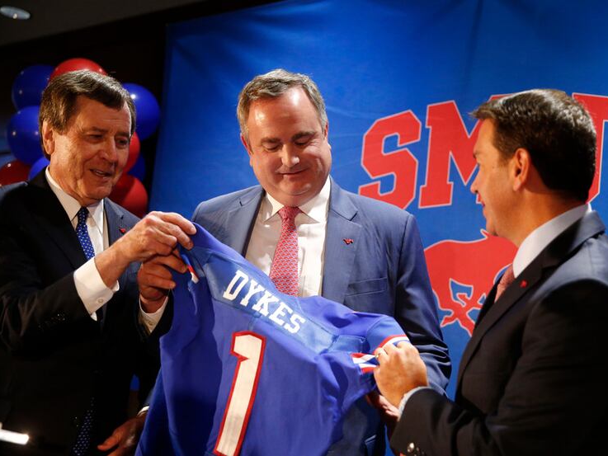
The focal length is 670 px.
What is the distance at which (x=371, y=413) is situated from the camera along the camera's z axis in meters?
1.85

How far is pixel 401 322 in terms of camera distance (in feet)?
6.79

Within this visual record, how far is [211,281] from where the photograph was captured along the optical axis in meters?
1.83

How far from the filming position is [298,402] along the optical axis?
65.9 inches

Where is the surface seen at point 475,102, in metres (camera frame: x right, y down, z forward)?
(0.89, -0.65, 3.46)

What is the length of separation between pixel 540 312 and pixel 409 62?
2.63m

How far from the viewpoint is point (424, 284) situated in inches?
83.8

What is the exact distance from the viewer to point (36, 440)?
1.93 metres

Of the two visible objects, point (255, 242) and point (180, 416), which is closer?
point (180, 416)

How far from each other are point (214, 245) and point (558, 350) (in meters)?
0.99

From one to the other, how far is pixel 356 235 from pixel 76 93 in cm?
104

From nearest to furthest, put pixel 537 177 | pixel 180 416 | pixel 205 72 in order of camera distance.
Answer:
pixel 537 177 → pixel 180 416 → pixel 205 72

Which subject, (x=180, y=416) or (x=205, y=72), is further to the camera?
(x=205, y=72)

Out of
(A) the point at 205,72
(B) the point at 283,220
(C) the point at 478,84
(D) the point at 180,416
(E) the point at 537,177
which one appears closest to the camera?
(E) the point at 537,177

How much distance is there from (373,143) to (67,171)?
1.96 m

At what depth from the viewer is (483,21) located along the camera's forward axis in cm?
350

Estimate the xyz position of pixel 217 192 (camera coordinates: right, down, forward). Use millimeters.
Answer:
(-546, -224, 4235)

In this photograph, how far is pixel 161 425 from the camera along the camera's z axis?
1835 mm

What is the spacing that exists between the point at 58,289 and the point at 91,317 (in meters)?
0.21

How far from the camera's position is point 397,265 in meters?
2.14

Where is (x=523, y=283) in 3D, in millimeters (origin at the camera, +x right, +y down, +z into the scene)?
(475, 120, 1443)

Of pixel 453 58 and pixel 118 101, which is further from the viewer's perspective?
pixel 453 58

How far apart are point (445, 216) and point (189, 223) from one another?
1903 millimetres
